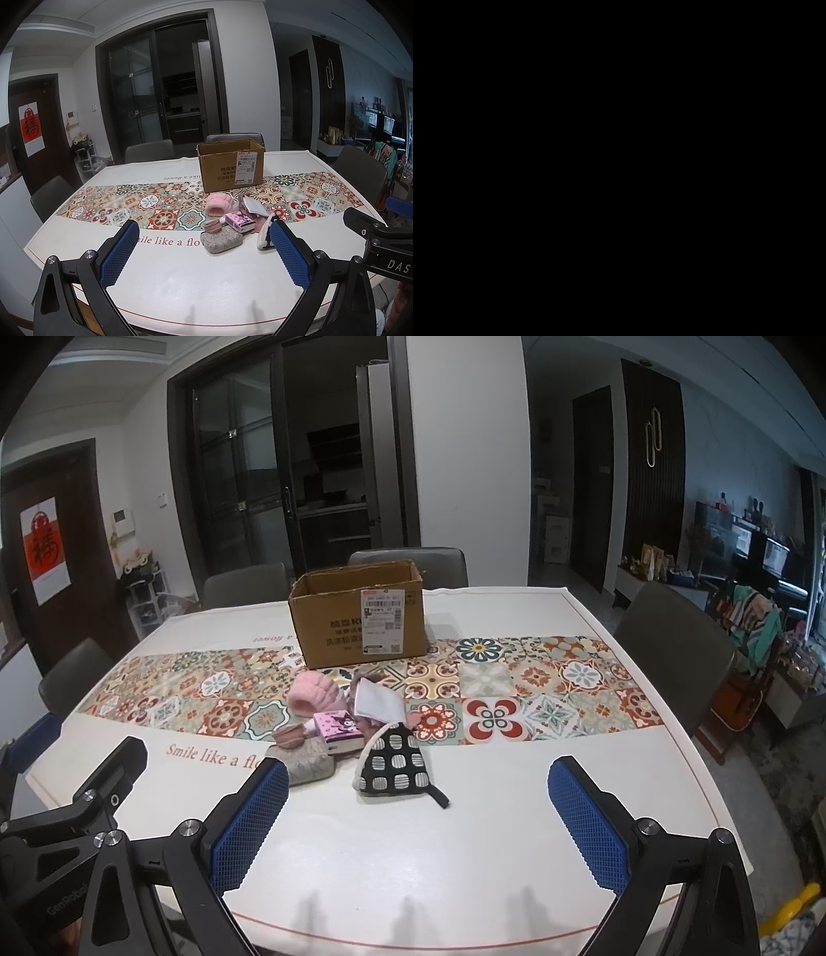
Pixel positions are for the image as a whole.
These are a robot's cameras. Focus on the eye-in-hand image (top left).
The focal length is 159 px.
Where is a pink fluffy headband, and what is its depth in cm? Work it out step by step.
Position in the image: (219, 205)
Edges: (206, 204), (233, 204)
Apparent span = 233 - 206 = 27 px
Actual span ≈ 7.9 cm
Distance = focal length · actual span / apparent span = 159 · 7.9 / 27 = 46.5 cm
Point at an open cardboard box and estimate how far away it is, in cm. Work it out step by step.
Position in the image: (231, 162)
Edges: (199, 169), (263, 157)
Apparent span = √((263 - 199)² + (169 - 157)²) = 65 px
Actual span ≈ 23.3 cm
Distance = focal length · actual span / apparent span = 159 · 23.3 / 65 = 57.0 cm
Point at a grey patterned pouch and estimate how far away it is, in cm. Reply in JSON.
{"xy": [223, 241], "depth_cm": 34.8}
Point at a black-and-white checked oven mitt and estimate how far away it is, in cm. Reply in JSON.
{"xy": [264, 234], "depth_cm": 32.9}
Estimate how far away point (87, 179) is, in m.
1.84
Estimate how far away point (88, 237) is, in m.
0.41
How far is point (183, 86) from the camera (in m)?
3.36
